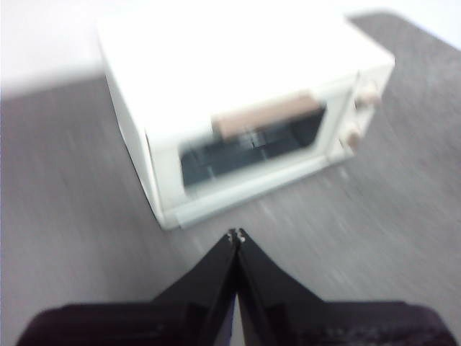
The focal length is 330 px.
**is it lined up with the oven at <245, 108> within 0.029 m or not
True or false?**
True

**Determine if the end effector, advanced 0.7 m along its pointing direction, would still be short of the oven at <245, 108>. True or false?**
False

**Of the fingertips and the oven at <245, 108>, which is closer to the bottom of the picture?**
The fingertips

